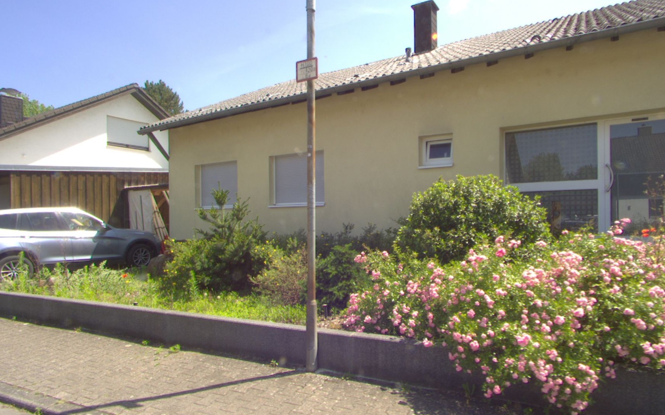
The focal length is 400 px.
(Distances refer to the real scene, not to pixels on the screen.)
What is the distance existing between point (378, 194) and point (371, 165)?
617 millimetres

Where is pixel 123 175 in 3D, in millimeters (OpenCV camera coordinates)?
(-7262, -1079, 14097)

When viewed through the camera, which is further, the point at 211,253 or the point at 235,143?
the point at 235,143

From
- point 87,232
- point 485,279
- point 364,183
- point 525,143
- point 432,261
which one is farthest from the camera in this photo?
point 87,232

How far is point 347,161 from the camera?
874 cm

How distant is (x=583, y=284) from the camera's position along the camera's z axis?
3205mm

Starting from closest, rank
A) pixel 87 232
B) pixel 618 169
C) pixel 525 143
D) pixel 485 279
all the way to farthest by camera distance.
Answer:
1. pixel 485 279
2. pixel 618 169
3. pixel 525 143
4. pixel 87 232

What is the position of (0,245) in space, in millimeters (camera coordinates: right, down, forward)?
(-7030, 776, 8615)

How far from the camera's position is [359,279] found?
17.6 feet

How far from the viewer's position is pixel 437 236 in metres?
4.56

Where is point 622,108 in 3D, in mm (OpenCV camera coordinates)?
(4470, -1470, 6095)

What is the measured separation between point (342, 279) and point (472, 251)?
1790 mm

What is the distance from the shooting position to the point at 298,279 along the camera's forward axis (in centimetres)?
587

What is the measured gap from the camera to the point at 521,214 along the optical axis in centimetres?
453

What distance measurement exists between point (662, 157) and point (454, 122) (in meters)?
3.28

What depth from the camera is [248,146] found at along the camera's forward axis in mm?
10391

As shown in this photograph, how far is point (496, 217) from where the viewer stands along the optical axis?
4.58 m

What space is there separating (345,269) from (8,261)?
25.7 feet

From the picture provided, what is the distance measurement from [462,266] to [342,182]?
4923 mm

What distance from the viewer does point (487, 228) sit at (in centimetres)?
442

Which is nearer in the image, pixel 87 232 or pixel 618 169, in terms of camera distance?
pixel 618 169

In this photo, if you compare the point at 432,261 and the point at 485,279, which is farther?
the point at 432,261

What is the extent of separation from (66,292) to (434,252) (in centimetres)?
574
